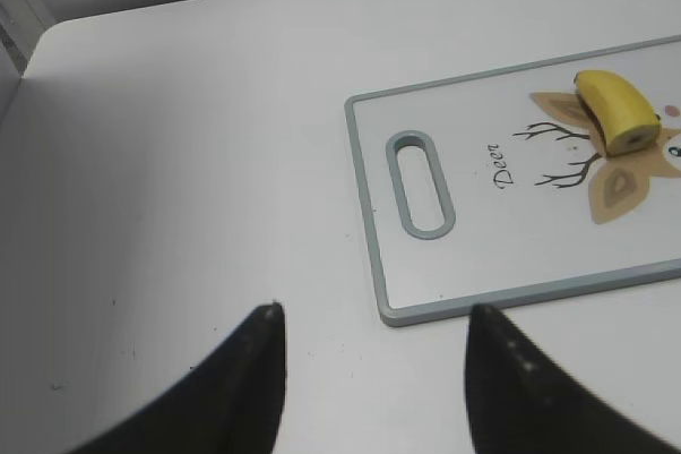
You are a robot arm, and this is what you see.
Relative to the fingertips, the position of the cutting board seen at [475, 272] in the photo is higher.
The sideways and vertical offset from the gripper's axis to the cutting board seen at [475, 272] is 7.0 cm to the right and 10.4 cm down.
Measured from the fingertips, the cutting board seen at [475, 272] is 26.2 cm away.
